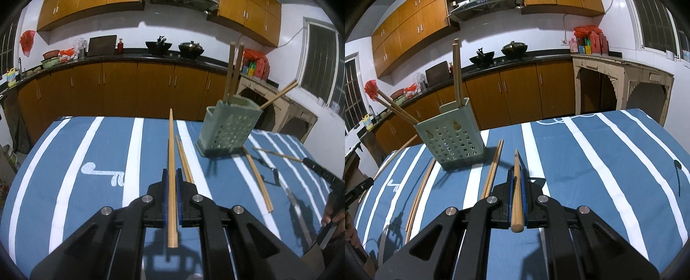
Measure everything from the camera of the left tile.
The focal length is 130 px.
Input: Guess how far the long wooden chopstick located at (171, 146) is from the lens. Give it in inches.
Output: 6.3 in
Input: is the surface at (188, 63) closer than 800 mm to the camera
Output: no
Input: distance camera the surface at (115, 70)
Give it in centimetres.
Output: 114.7 cm
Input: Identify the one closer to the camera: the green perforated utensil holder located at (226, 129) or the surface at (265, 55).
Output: the green perforated utensil holder located at (226, 129)
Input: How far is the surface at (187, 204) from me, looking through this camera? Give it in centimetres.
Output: 7.7 cm
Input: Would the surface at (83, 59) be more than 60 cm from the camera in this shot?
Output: yes
